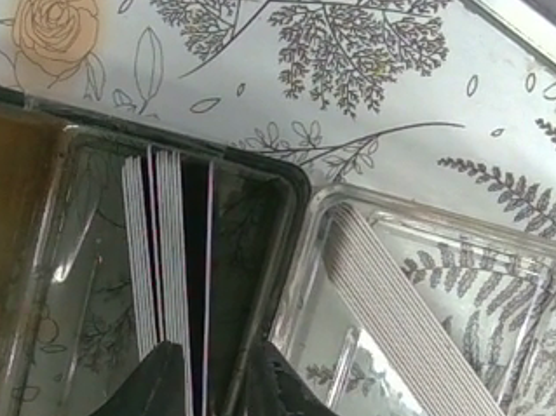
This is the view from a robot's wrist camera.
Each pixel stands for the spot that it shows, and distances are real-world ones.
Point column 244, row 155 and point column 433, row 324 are 2.1 inches apart.
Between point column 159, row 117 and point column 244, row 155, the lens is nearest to point column 244, row 155.
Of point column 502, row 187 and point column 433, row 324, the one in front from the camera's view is point column 433, row 324.
